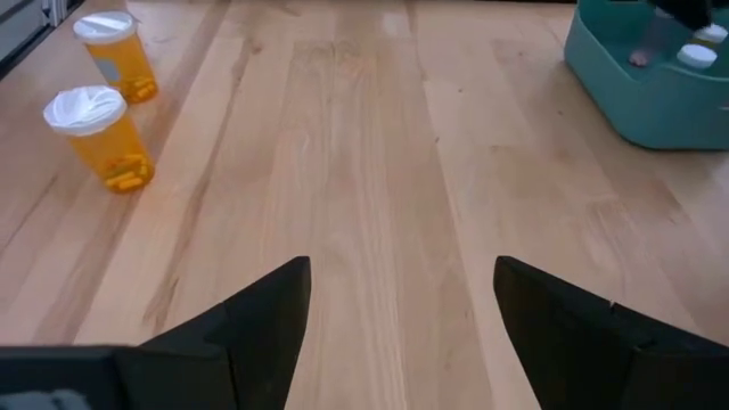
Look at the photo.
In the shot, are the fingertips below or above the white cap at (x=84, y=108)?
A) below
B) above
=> A
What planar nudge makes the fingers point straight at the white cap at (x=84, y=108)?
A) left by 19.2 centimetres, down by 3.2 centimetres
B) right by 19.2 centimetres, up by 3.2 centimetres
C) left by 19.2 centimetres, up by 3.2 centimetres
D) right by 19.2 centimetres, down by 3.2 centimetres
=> C
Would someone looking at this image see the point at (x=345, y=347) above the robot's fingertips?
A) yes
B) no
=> B
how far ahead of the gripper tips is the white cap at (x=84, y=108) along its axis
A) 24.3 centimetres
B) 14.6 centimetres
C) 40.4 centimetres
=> B
